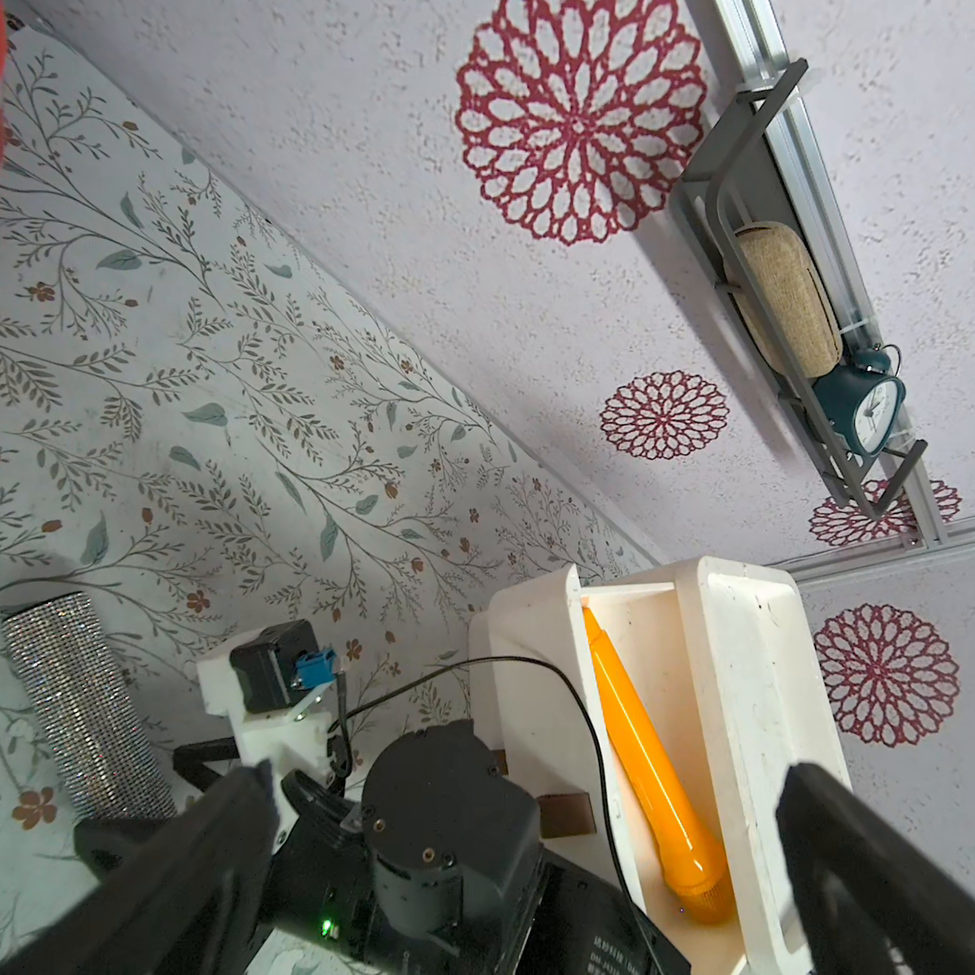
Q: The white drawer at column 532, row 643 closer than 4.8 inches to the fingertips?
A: No
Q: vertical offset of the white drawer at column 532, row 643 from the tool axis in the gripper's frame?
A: 6.5 inches down
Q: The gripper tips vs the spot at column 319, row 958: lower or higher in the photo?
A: Higher
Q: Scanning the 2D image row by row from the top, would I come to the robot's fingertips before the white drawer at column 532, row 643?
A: No
